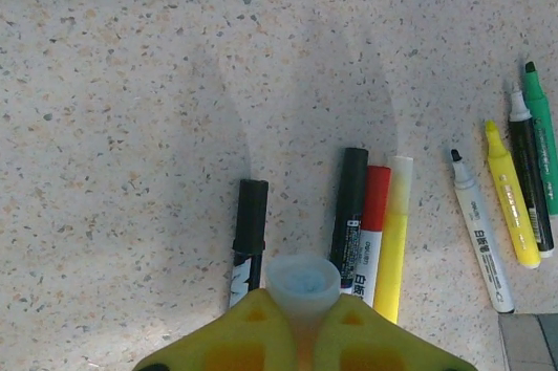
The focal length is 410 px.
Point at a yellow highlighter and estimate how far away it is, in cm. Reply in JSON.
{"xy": [499, 158], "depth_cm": 28.1}
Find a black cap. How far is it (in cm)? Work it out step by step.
Pixel: (250, 232)
Edges: (247, 254), (253, 180)
Size in pixels = √((253 - 247)² + (254 - 180)²) = 74 px
Real size ≈ 3.8 cm
Depth = focal length × real size / size in pixels = 410 × 3.8 / 74 = 21.1 cm
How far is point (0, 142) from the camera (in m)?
0.175
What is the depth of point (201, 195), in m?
0.213
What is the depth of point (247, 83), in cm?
21.5
